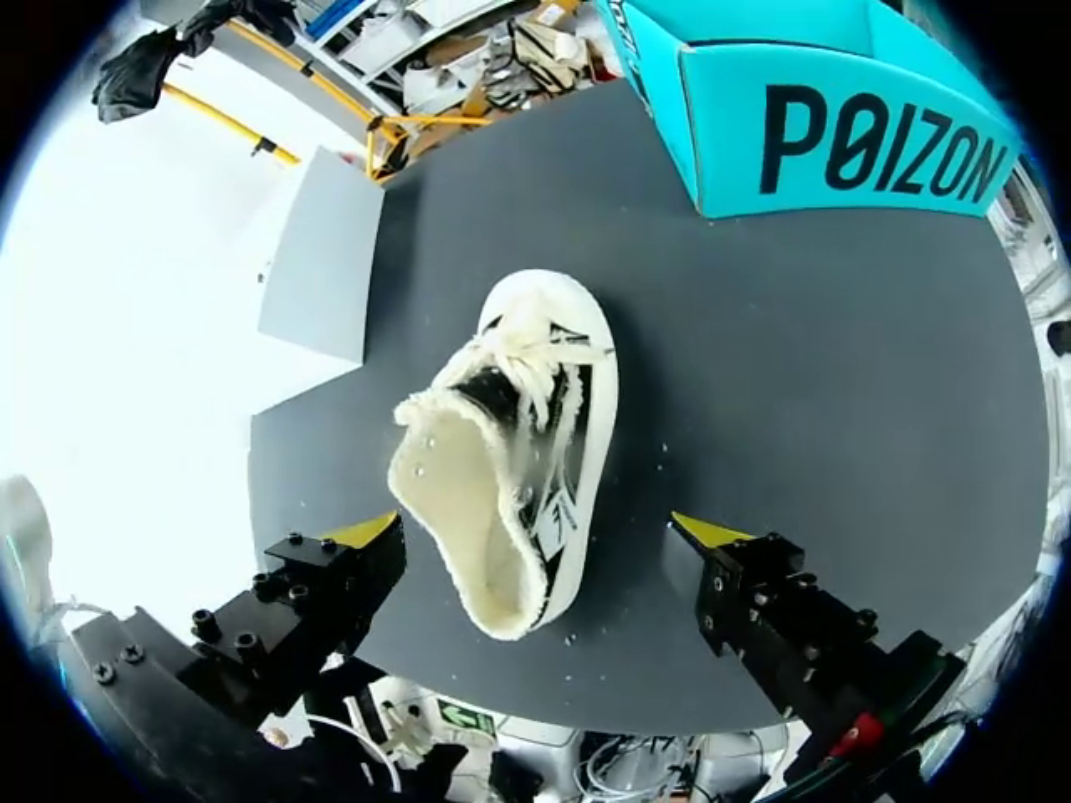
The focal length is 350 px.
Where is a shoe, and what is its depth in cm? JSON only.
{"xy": [511, 442], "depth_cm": 15.5}
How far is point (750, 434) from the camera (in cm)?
20.1
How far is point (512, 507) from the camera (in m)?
0.154
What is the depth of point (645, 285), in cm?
24.8
